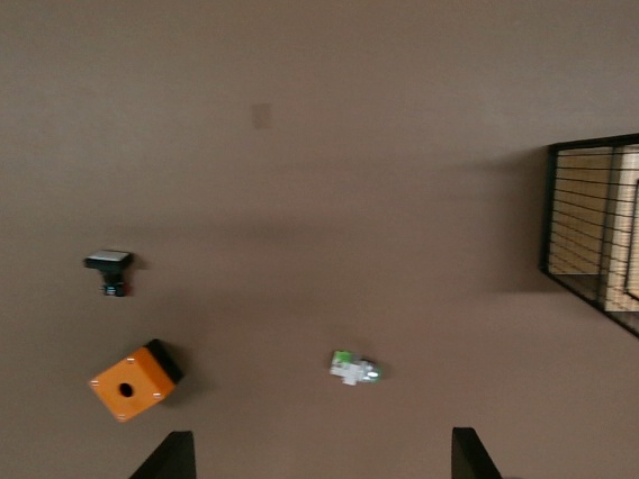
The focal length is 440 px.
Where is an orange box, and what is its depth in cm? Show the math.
Pixel: (131, 383)
Edges: (123, 359), (153, 405)
Span in pixels = √((153 - 123)² + (405 - 359)²) = 55 px
True span ≈ 7.3 cm
Distance from the camera = focal length · true span / span in pixels = 440 · 7.3 / 55 = 58.4 cm
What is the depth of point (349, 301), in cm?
58.8
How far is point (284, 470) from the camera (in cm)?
66.6
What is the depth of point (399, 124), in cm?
52.6
